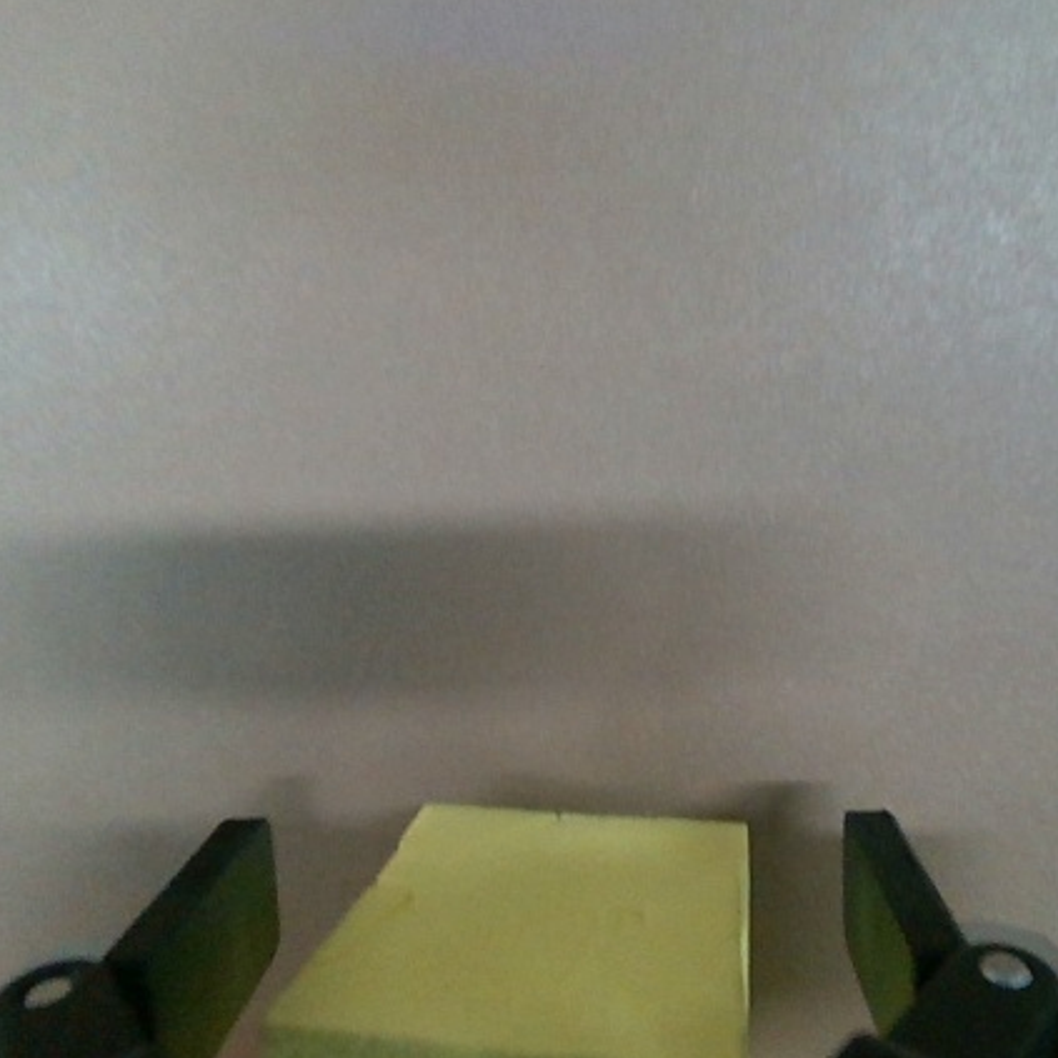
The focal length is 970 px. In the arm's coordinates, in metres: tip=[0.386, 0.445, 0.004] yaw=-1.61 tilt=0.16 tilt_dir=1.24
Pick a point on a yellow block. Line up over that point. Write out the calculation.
Yellow block: pixel (534, 934)
Spot straight below the gripper: (562, 826)
Offset right in the picture ~ 0.003 m
Offset up in the picture ~ -0.002 m
Picture right, in the arm's axes = (cos(yaw), sin(yaw)) = (cos(-1.61), sin(-1.61)) = (-0.039, -0.999)
Picture up, in the arm's axes = (-sin(yaw), cos(yaw)) = (0.999, -0.039)
Move = offset right * picture right + offset up * picture up = 0.003 * (-0.039, -0.999) + (-0.002) * (0.999, -0.039) = (-0.002, -0.003) m
Goal = tip + move = (0.386, 0.445) + (-0.002, -0.003) = (0.384, 0.442) m
Distance to move = sqrt((-0.002)**2 + (-0.003)**2) = 0.004 m
Already lined up (within 0.02 m)? 0.004 < 0.02, so yes
